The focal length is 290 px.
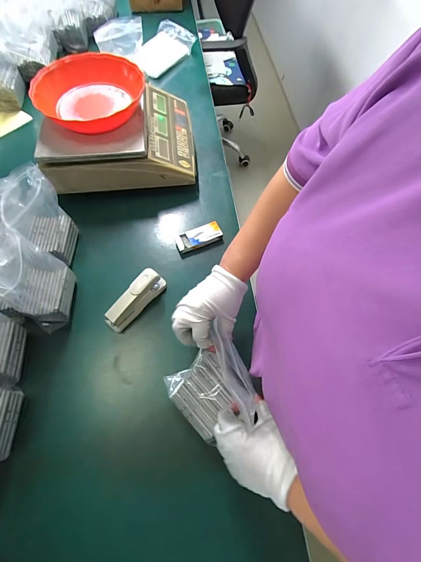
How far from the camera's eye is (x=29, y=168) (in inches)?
19.01

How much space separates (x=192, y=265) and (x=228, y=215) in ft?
0.49

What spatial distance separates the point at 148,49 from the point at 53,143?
0.54m

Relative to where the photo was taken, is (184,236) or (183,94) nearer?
(184,236)

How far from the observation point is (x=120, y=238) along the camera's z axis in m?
0.61

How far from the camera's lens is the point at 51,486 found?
0.42 meters

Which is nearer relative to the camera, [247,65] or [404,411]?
[404,411]

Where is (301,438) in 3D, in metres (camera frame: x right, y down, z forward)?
(0.068, 0.117, 0.215)

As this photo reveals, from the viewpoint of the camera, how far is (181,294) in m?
0.55

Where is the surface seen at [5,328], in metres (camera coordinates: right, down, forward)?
(-0.314, 0.073, 0.443)

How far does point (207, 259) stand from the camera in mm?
576

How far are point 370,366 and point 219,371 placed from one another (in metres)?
0.29

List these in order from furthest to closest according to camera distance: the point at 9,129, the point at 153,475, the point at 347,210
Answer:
the point at 9,129
the point at 153,475
the point at 347,210

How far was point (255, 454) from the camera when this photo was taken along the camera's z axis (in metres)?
0.33

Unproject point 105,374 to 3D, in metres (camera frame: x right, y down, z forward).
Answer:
(-0.174, 0.153, 0.475)

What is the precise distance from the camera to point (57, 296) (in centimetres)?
47.4

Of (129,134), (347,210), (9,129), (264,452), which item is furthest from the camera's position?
(9,129)

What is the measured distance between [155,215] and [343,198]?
47.6 cm

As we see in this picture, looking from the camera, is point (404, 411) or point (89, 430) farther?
point (89, 430)

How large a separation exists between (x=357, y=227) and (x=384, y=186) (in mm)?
30

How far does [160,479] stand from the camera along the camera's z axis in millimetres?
444

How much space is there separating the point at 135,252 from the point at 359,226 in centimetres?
47.3

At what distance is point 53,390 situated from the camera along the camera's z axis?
0.46 metres
